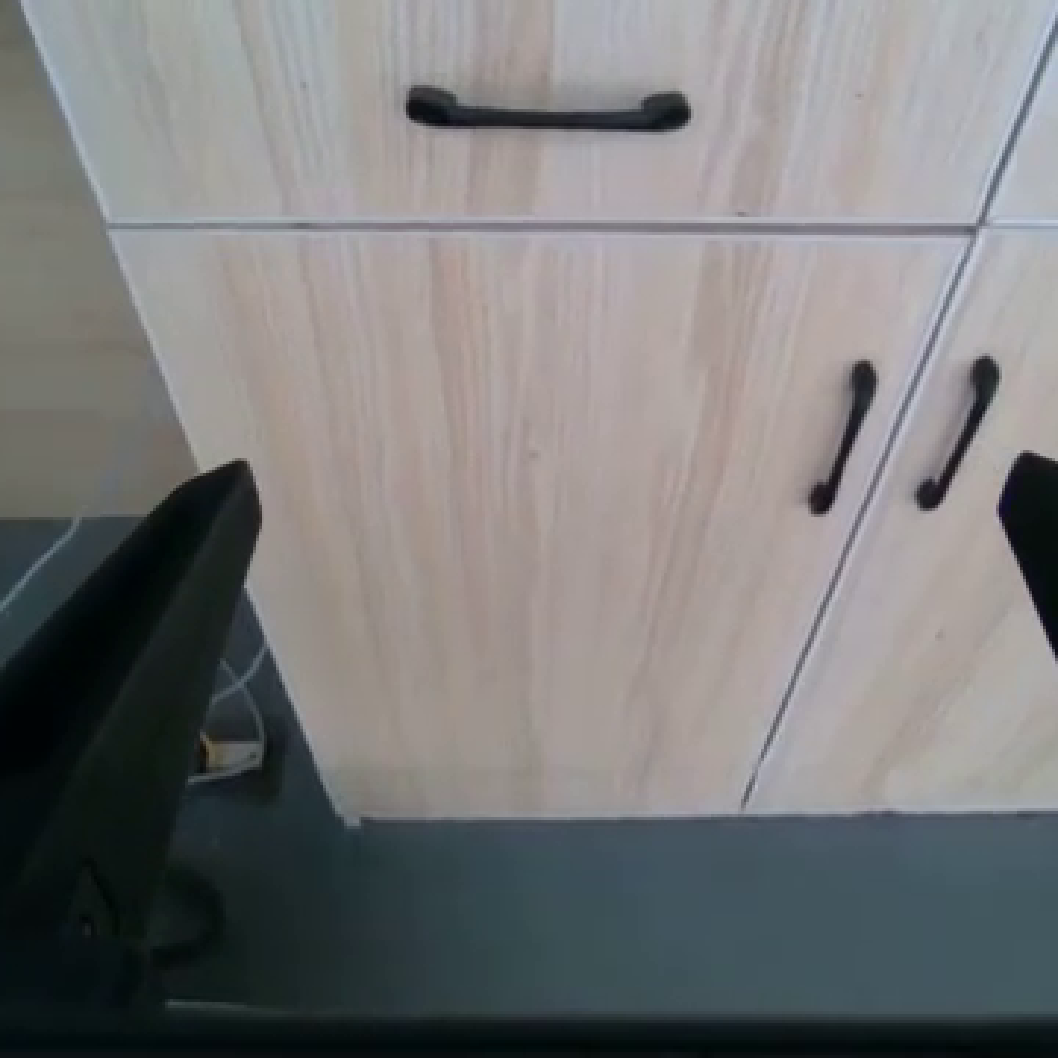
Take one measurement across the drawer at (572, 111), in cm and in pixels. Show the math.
Real size: about 45.8 cm
Edges: (69, 111), (1012, 111)
Size in pixels = 1012 - 69 = 943 px
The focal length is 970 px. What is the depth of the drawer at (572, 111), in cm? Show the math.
Distance from the camera = focal length * real size / size in pixels = 970 * 45.8 / 943 = 47.1 cm
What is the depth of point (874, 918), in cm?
103.5
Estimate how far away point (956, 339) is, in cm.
58.6
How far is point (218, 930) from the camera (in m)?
1.05
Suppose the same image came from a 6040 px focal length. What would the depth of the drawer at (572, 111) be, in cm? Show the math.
Distance from the camera = focal length * real size / size in pixels = 6040 * 45.8 / 943 = 293.4 cm
